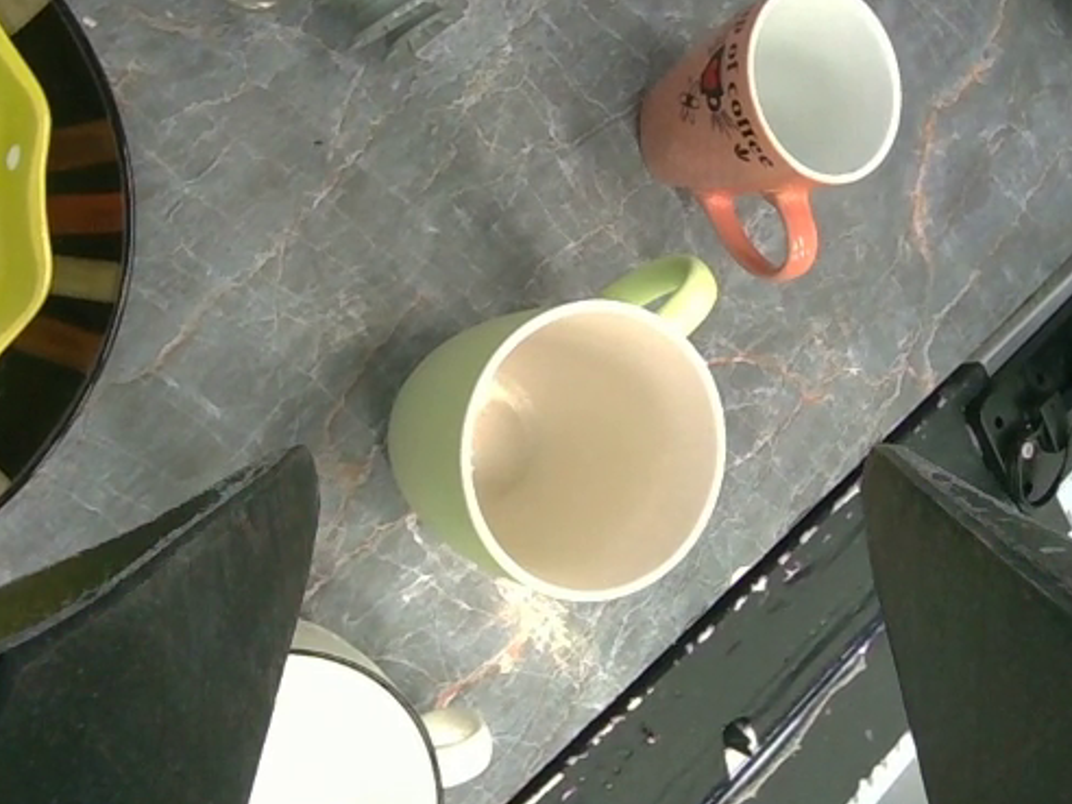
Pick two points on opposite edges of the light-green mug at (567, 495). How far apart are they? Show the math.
Physical span ~ 8.0 cm
Opposite edges: (531, 309), (589, 602)
Apparent span = sqrt((589 - 531)**2 + (602 - 309)**2) = 299 px
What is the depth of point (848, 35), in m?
0.332
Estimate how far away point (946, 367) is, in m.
0.467
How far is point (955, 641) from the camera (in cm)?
11.0
